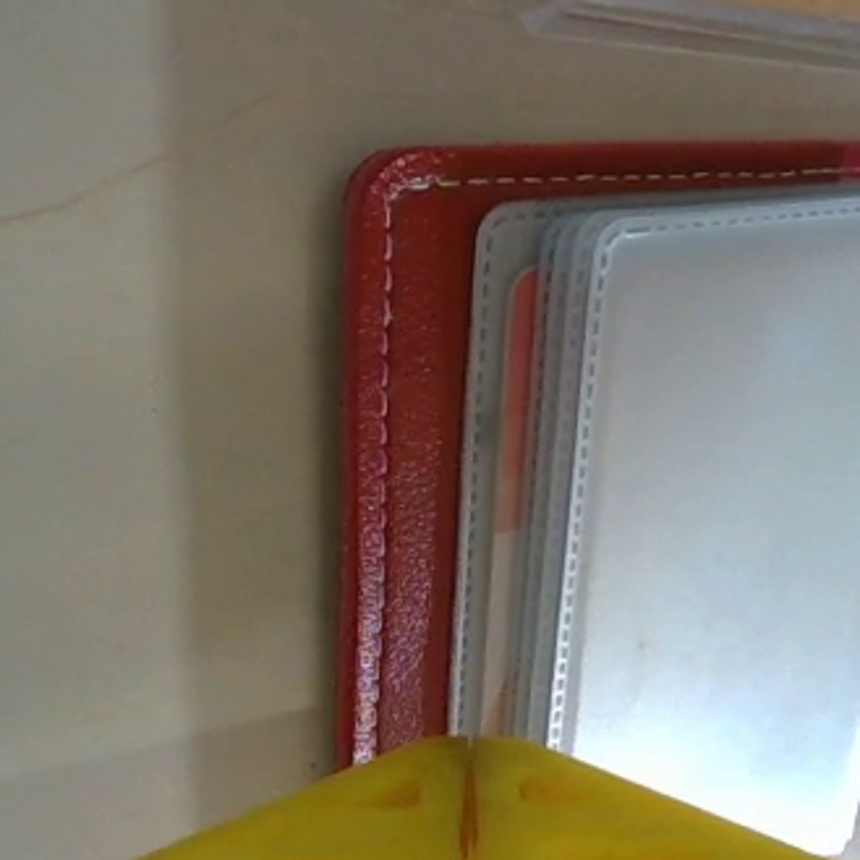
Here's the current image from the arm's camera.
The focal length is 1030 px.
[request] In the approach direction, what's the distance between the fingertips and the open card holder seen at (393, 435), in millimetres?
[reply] 16 millimeters.
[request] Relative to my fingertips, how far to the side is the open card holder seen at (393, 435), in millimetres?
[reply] Left: 7 millimeters.
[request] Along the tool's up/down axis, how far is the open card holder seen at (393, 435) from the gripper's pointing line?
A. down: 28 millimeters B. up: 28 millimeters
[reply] B.
